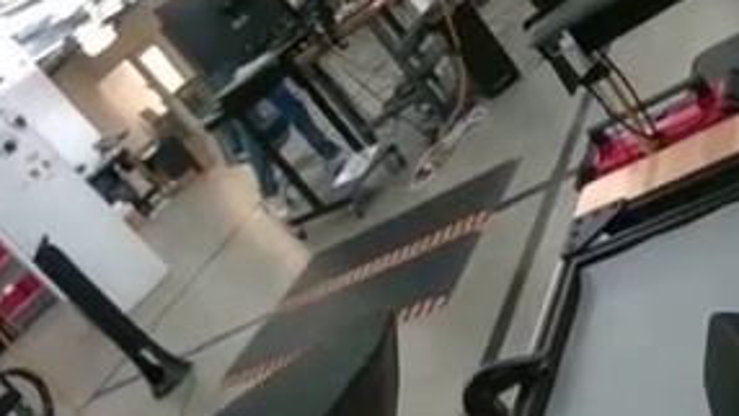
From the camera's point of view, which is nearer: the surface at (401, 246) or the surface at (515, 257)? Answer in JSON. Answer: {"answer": "surface at (515, 257)"}
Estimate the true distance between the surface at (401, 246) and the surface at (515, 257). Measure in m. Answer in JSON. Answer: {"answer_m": 0.94}
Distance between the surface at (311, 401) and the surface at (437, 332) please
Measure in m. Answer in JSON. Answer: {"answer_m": 2.83}
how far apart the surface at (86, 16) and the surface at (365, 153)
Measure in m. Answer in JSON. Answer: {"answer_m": 1.77}
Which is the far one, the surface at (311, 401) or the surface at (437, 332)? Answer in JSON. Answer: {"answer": "surface at (437, 332)"}
